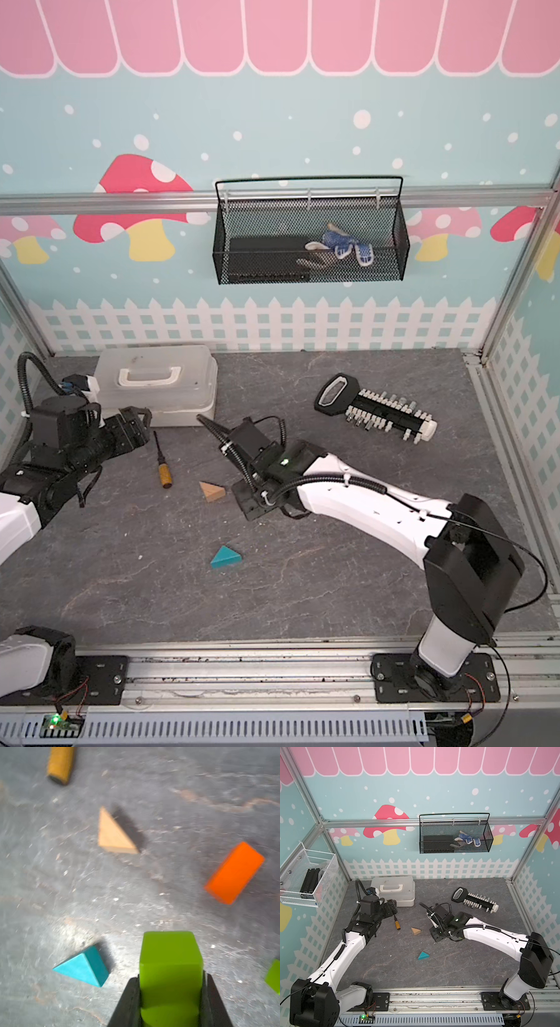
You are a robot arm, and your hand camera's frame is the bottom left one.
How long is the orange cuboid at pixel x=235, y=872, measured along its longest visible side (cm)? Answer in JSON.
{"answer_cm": 6.6}
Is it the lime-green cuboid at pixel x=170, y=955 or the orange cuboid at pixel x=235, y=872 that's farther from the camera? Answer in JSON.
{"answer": "orange cuboid"}
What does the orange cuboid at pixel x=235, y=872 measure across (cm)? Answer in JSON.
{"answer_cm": 3.6}
